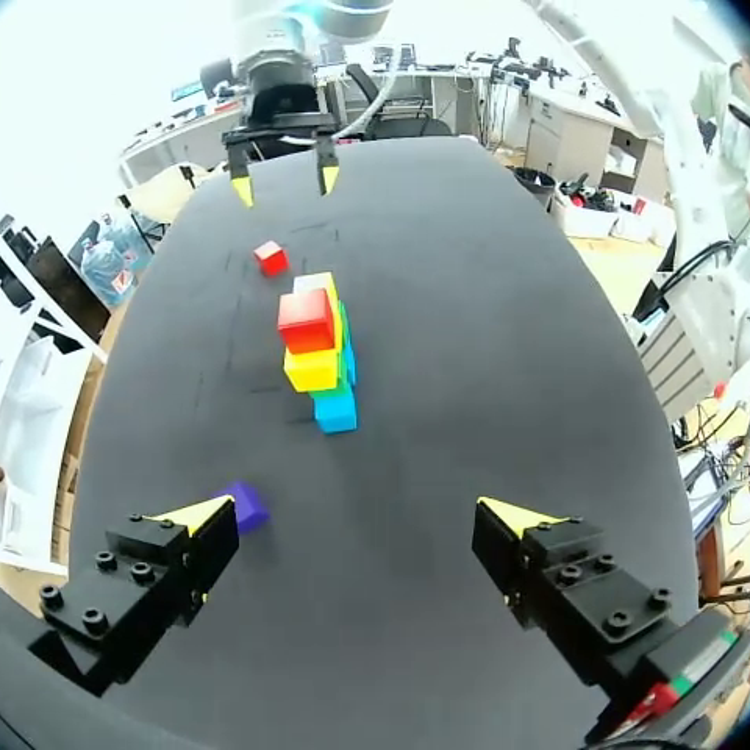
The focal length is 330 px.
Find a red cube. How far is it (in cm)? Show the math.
Pixel: (305, 324)
Edge pixels: (301, 293), (310, 350)
Size in pixels = √((310 − 301)² + (350 − 293)²) = 58 px
Physical size ≈ 3.8 cm
Distance = focal length × physical size / size in pixels = 330 × 3.8 / 58 = 21.6 cm
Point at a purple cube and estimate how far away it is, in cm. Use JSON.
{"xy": [250, 514], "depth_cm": 22.8}
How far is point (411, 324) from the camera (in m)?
0.333
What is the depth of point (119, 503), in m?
0.270
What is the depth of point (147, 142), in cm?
170.6
